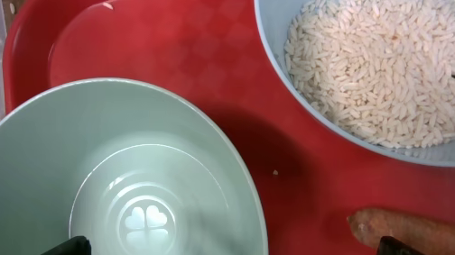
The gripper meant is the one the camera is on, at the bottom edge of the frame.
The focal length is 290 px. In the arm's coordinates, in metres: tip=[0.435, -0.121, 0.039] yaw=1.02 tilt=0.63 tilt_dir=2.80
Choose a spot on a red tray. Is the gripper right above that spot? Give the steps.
Red tray: pixel (174, 40)
Spot straight below the gripper: (245, 237)
Gap right in the image ≈ -0.039 m
Gap up in the image ≈ 0.099 m
Image right, in the arm's axes = (cos(yaw), sin(yaw)) = (cos(1.02), sin(1.02)) = (0.523, 0.852)
Image up, in the arm's axes = (-sin(yaw), cos(yaw)) = (-0.852, 0.523)
Move = gap right × image right + gap up × image up = -0.039 × (0.523, 0.852) + 0.099 × (-0.852, 0.523) = (-0.105, 0.019) m
New position = tip + move = (0.435, -0.121) + (-0.105, 0.019) = (0.330, -0.102) m
Distance to move = √((-0.105)² + 0.019²) = 0.107 m
Lined up (within 0.02 m)? 0.107 ≥ 0.02, so no
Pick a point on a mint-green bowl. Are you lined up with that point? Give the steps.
Mint-green bowl: pixel (106, 165)
Spot straight below the gripper: (245, 237)
Gap right in the image ≈ -0.068 m
Gap up in the image ≈ 0.032 m
Image right, in the arm's axes = (cos(yaw), sin(yaw)) = (cos(1.02), sin(1.02)) = (0.523, 0.852)
Image up, in the arm's axes = (-sin(yaw), cos(yaw)) = (-0.852, 0.523)
Move = gap right × image right + gap up × image up = -0.068 × (0.523, 0.852) + 0.032 × (-0.852, 0.523) = (-0.063, -0.041) m
New position = tip + move = (0.435, -0.121) + (-0.063, -0.041) = (0.372, -0.162) m
Distance to move = √((-0.063)² + (-0.041)²) = 0.075 m
Lined up (within 0.02 m)? 0.075 ≥ 0.02, so no
